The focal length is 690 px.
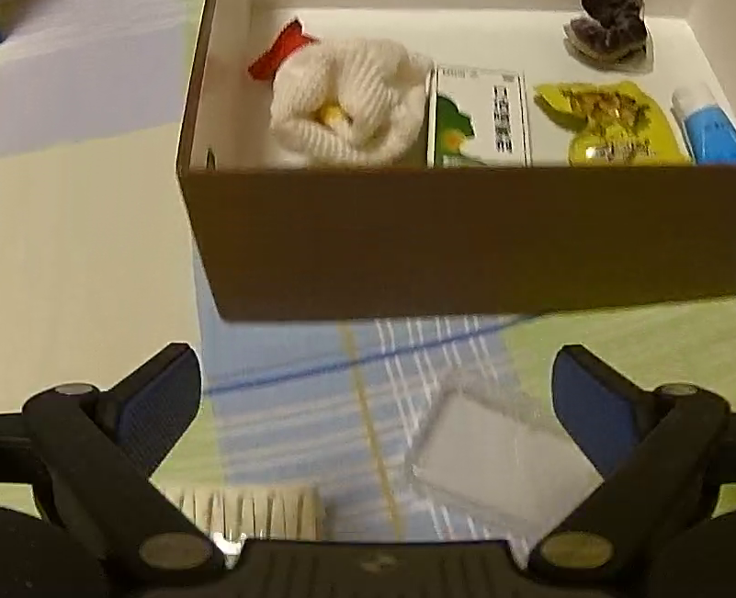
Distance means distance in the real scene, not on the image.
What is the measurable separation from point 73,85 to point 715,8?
1.496ft

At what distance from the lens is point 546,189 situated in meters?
0.25

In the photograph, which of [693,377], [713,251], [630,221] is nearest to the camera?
[630,221]

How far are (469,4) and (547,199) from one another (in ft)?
0.85

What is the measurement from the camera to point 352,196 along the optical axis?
24.4cm

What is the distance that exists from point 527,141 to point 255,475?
0.725ft

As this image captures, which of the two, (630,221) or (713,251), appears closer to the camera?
(630,221)

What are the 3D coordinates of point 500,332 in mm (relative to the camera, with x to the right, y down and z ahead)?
(66, 18, 339)

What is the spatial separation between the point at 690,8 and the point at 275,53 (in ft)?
1.05

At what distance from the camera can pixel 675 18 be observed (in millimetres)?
460

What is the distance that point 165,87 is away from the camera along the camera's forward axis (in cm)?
40.9

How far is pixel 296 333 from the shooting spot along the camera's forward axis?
0.33 m

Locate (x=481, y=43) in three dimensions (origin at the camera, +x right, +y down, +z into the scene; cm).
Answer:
(7.8, -17.2, 43.7)

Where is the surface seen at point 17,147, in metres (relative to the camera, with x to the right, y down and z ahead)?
(-0.220, -0.088, 0.381)

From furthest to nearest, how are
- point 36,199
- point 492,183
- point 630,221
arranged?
point 36,199 → point 630,221 → point 492,183

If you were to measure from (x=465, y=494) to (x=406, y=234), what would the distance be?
12.1 cm

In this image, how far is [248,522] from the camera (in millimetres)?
248

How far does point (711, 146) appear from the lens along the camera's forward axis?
0.38 meters

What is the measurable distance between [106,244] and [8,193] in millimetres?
78

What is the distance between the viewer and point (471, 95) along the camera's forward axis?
372 millimetres

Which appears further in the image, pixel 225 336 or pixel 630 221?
pixel 225 336

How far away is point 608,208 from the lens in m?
0.26

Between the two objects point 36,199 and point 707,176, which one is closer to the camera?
point 707,176
